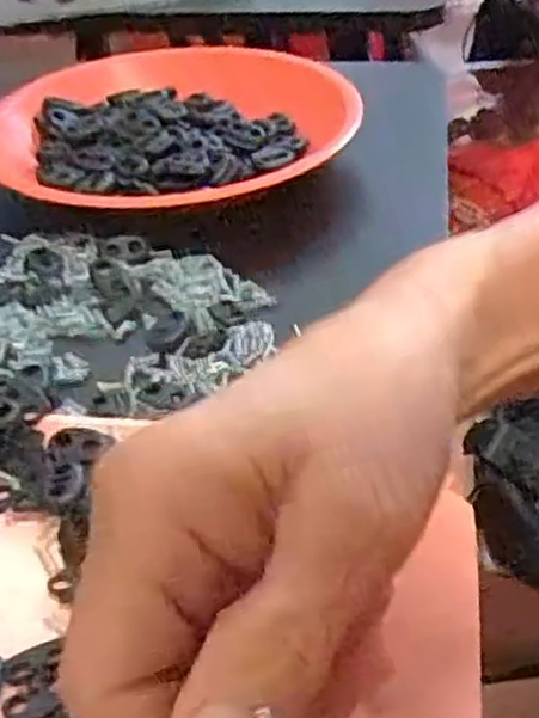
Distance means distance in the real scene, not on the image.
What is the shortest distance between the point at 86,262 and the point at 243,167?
0.102 meters

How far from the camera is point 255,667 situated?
15.2cm

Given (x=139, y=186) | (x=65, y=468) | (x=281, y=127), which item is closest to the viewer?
(x=65, y=468)

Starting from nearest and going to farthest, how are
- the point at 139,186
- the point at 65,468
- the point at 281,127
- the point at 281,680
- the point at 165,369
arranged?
the point at 281,680
the point at 65,468
the point at 165,369
the point at 139,186
the point at 281,127

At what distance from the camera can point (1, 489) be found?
0.983ft

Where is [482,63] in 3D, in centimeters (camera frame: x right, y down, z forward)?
(33.5, -45.5, 138.0)

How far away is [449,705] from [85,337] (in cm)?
22.0

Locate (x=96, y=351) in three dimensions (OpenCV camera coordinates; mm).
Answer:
(-68, -1, 360)

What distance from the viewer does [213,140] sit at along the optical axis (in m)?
0.471

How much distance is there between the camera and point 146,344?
35.7 cm

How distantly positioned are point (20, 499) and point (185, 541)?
0.479 feet

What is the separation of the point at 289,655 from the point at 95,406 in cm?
19.6

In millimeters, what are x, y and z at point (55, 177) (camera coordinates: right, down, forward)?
(-100, -85, 447)

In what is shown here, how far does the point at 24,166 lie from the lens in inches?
18.31

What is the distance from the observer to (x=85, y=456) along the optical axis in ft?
0.991

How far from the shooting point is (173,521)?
0.534 feet

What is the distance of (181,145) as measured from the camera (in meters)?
0.454

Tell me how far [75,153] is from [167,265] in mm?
95

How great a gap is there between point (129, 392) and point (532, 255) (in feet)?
0.546

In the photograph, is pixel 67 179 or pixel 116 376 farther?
pixel 67 179

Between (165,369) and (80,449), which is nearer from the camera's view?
(80,449)

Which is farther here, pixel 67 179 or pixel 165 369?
pixel 67 179

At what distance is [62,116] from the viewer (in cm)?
49.3
